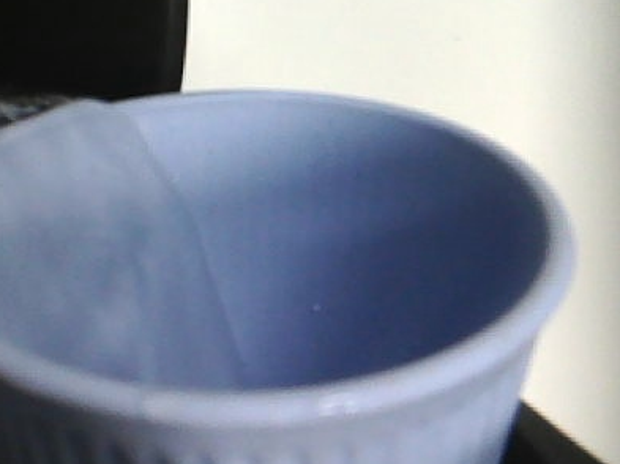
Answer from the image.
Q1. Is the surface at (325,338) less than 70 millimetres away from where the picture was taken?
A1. no

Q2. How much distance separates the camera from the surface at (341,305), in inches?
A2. 5.5

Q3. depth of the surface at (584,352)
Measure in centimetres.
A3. 35.0

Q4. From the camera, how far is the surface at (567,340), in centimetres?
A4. 35.1

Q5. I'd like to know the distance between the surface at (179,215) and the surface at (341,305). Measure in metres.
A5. 0.033

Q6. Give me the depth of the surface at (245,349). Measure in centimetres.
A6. 14.9

